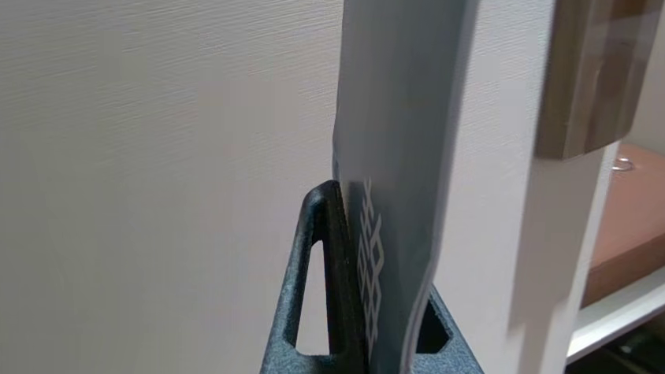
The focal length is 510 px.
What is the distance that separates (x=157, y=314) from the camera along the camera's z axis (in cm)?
25.0

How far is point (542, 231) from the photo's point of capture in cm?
40.4

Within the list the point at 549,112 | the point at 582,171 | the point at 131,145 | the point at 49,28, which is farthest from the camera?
the point at 582,171

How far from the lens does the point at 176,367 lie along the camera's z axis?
26.7cm

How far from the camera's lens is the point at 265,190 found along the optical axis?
257 mm

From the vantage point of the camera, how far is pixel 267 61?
23.3 centimetres

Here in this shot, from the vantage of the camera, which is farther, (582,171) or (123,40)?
(582,171)

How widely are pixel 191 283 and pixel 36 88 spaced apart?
115 mm

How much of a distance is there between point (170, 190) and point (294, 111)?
0.227 ft

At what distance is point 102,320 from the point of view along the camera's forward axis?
9.23 inches

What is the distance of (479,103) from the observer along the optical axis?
31.5cm

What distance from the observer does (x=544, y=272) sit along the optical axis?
16.90 inches

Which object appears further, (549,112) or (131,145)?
(549,112)

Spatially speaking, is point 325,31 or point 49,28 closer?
point 49,28

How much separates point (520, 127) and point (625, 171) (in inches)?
30.88

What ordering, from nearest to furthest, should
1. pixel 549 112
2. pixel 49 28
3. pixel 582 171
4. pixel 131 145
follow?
pixel 49 28 < pixel 131 145 < pixel 549 112 < pixel 582 171

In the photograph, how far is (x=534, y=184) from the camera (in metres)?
0.374

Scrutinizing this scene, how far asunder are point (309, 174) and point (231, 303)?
0.266ft

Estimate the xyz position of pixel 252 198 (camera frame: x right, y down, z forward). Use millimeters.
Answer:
(-40, 7, 255)

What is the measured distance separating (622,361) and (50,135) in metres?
1.269

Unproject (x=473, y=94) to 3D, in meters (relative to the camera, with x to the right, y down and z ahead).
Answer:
(0.082, -0.053, 0.310)

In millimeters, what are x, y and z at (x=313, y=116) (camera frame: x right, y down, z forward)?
(-9, -34, 256)

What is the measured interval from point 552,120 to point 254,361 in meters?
0.242
